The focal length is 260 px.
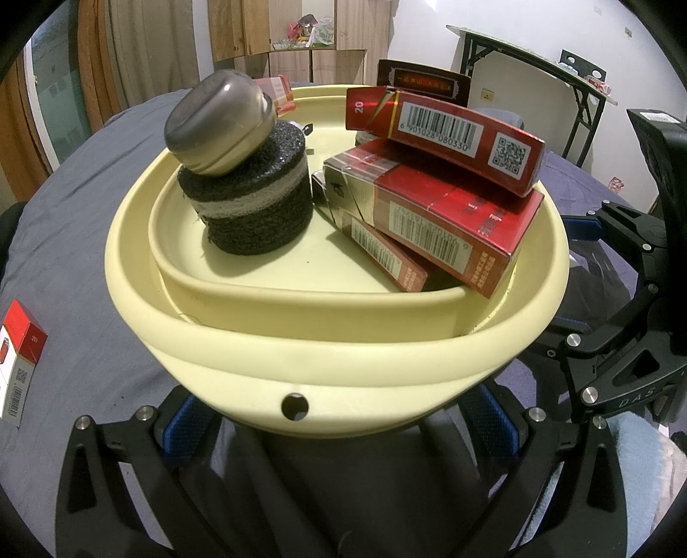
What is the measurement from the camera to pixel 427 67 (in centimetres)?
10.9

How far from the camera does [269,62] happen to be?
1.243m

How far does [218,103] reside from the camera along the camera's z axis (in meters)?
0.063

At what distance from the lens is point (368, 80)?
1250 mm

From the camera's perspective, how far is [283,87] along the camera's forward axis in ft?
0.480
